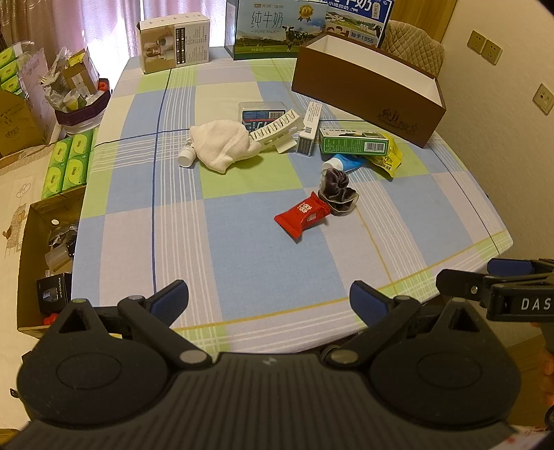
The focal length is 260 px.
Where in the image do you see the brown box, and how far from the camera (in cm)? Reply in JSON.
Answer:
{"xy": [367, 87], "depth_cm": 46.7}

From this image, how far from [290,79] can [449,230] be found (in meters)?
0.517

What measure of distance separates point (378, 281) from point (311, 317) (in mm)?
106

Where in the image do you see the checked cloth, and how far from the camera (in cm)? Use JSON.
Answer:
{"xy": [242, 270], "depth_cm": 30.2}

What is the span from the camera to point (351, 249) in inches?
13.20

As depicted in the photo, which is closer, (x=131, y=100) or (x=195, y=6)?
(x=131, y=100)

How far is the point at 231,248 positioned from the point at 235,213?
53mm

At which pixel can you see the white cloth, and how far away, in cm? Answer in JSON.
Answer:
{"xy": [223, 145], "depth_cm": 37.0}

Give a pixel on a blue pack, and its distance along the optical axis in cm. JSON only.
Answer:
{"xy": [261, 116], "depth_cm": 42.1}

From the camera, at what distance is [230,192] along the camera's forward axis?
0.367 m

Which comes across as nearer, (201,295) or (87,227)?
(201,295)

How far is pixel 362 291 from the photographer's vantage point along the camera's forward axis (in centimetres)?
12.0

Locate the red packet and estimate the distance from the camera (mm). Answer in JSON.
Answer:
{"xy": [302, 215], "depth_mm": 326}

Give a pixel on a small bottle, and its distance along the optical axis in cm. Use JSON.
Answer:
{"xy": [186, 158], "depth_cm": 36.7}

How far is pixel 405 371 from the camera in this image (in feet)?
0.162

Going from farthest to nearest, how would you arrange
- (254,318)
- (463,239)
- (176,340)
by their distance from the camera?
1. (463,239)
2. (254,318)
3. (176,340)

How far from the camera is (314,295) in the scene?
0.294m

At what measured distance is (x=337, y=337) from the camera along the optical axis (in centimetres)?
26.9

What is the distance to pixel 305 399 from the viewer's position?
46mm

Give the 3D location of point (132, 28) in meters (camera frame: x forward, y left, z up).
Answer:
(1.039, 0.810, 1.136)

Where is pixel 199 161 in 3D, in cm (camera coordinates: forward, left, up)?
(39.4, 11.3, 9.5)

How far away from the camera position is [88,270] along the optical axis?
268 millimetres

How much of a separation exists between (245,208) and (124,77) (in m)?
0.551
